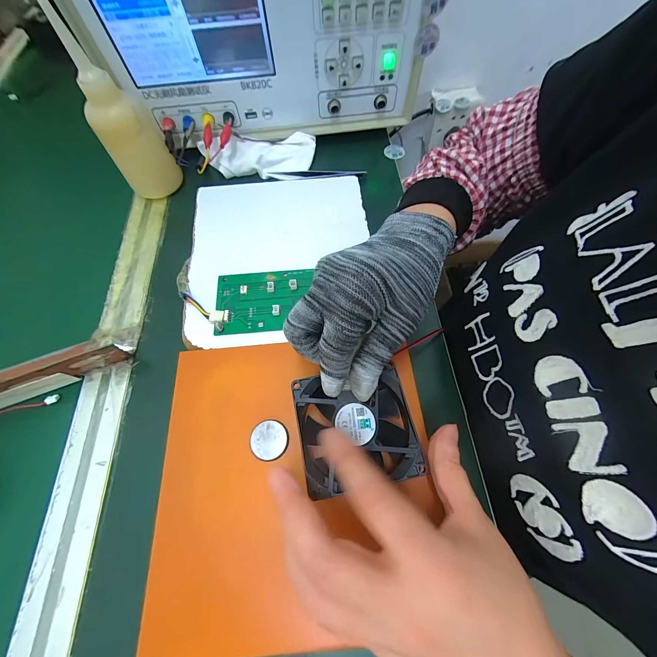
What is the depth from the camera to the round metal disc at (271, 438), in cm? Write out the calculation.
Edge pixels: (269, 419), (269, 461)
Real size across the view ~ 3.2 cm
Size in pixels = 461 - 419 = 42 px
Focal length ~ 280 px
Distance = focal length * real size / size in pixels = 280 * 3.2 / 42 = 21.3 cm
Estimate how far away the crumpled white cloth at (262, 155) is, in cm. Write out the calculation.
Edge pixels: (209, 161), (314, 155)
Real size across the view ~ 13.4 cm
Size in pixels = sqrt((314 - 209)**2 + (161 - 155)**2) = 105 px
Distance = focal length * real size / size in pixels = 280 * 13.4 / 105 = 35.7 cm
